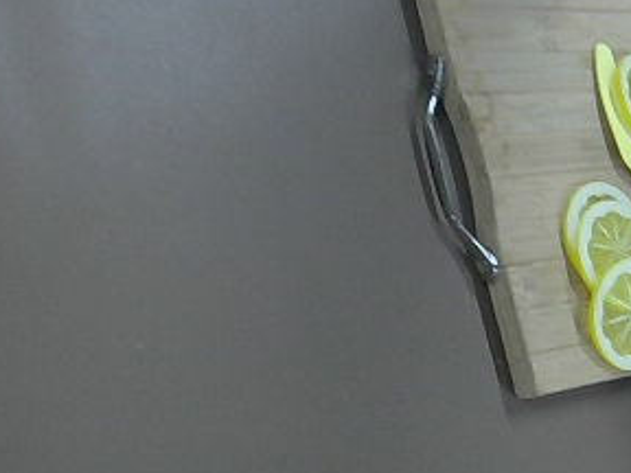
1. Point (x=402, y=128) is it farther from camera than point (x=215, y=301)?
yes
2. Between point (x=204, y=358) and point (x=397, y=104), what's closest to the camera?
Point (x=204, y=358) sits closer.
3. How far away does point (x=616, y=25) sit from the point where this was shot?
Depth: 23.5 inches.
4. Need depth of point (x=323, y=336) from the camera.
Close to 18.3 inches.
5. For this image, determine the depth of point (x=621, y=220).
21.5 inches, roughly.
